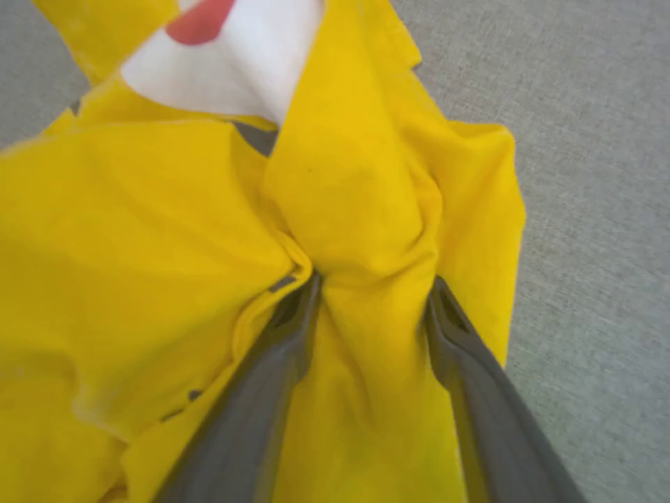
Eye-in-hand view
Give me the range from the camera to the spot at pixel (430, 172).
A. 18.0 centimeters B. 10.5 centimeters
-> B
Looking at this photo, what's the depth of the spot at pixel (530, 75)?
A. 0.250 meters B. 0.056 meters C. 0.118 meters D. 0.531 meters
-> C
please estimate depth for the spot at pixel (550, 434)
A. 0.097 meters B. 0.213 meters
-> A
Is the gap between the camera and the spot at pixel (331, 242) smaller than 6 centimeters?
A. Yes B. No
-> B
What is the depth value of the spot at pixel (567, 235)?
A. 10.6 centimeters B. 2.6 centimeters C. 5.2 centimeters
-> A
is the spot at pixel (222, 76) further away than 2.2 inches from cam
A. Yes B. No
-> A
